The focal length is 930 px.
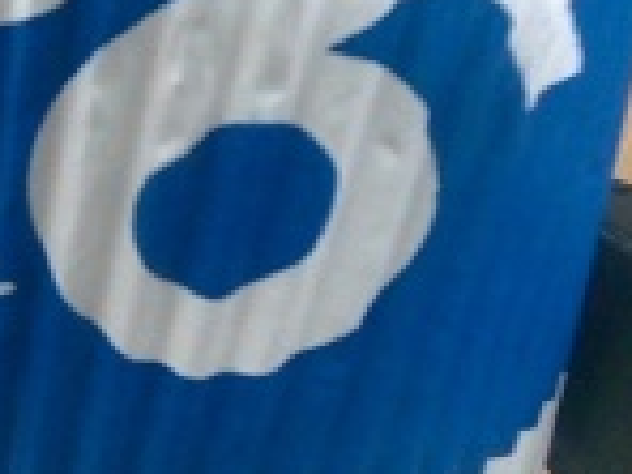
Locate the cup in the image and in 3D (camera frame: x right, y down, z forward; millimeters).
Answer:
(202, 143), at (-7, -6, 55)

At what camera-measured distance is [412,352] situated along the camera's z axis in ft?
0.214

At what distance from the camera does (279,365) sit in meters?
0.062

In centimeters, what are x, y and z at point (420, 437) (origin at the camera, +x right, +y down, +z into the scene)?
(0.7, 1.4, 6.9)

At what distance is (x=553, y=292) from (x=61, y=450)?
0.037 m

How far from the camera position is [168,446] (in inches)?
2.46

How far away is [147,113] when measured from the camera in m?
0.054

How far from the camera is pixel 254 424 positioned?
0.207 feet

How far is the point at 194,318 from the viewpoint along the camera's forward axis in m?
0.059

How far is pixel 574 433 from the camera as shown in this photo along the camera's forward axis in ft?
0.311

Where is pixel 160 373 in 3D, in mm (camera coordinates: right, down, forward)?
(-10, 9, 60)

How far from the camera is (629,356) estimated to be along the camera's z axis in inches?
3.41
